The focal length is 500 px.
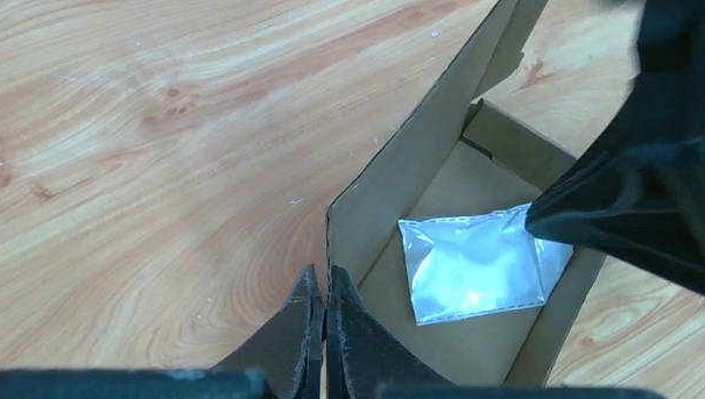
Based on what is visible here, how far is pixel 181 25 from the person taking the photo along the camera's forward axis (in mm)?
268

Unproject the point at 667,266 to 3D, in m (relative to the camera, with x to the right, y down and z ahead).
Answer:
(0.108, 0.023, 0.177)

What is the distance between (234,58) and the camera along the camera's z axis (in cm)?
26.5

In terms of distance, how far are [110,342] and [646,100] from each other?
21.1cm

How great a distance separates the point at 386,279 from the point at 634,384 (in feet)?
0.404

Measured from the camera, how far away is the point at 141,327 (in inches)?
8.36

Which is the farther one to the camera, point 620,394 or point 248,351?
point 248,351

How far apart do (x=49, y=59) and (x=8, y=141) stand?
4.8cm

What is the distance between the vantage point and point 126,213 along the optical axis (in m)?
0.229

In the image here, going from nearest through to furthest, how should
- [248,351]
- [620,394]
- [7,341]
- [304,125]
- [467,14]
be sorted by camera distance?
[620,394] → [248,351] → [7,341] → [304,125] → [467,14]

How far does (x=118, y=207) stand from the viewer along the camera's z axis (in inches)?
9.03

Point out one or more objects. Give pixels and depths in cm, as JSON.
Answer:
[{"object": "box floor", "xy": [479, 173], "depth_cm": 25.7}, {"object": "packet", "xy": [473, 265], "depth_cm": 23.3}]

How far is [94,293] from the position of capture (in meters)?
0.215

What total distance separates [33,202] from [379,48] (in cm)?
19.0

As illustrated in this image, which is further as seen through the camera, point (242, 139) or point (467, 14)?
point (467, 14)

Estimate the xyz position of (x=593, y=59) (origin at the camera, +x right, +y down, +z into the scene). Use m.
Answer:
(0.136, -0.079, 0.294)

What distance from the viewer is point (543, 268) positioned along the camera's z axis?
239 mm

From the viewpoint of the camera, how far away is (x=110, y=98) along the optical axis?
0.814 ft
